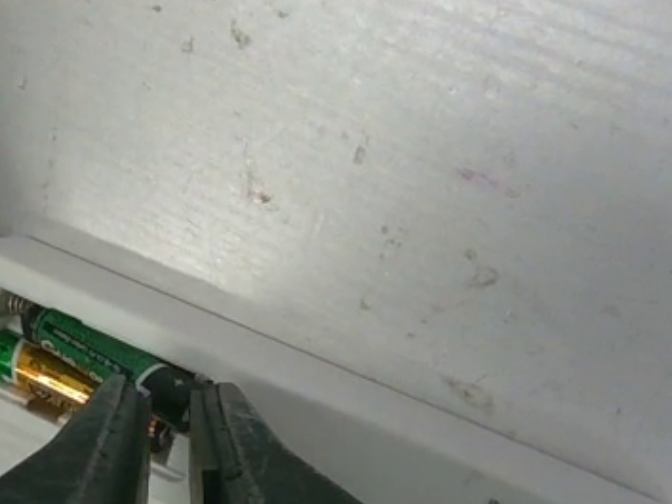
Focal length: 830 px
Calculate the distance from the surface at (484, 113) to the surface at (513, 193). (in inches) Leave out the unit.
0.6

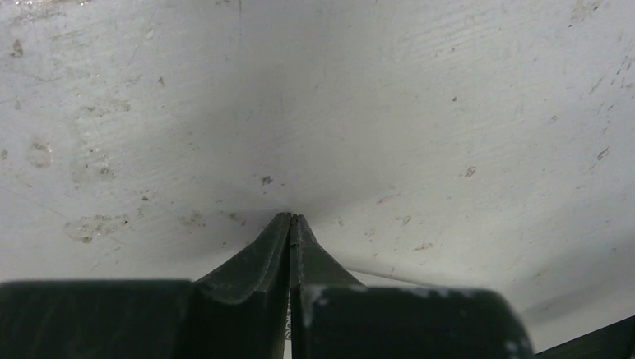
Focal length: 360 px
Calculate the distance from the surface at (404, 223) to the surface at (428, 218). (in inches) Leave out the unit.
0.5

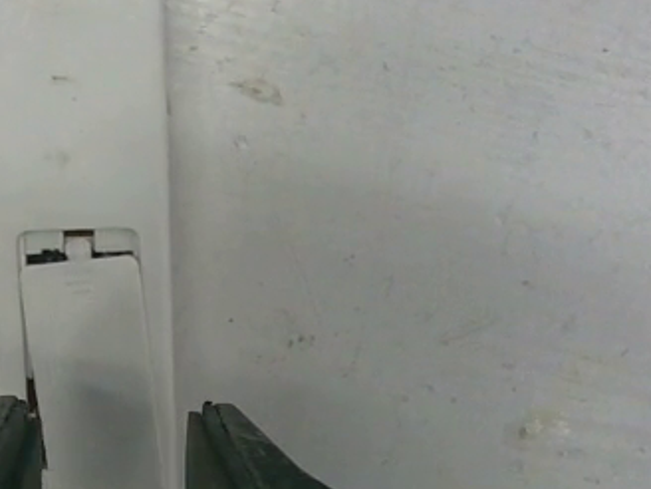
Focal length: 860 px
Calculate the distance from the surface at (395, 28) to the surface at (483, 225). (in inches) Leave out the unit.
1.8

